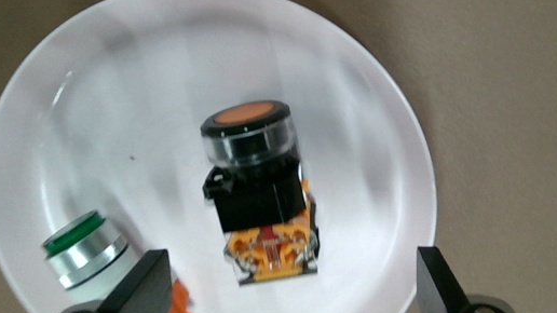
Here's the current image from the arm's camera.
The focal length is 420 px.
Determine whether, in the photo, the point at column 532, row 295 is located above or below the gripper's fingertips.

below

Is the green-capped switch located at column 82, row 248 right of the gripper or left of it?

left

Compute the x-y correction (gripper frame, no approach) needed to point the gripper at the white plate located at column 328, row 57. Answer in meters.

right 0.014 m / up 0.077 m

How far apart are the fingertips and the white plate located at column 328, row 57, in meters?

roughly 0.079 m

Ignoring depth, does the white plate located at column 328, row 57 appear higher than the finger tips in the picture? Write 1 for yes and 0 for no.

1

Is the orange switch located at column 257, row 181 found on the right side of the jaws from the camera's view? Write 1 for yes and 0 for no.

0

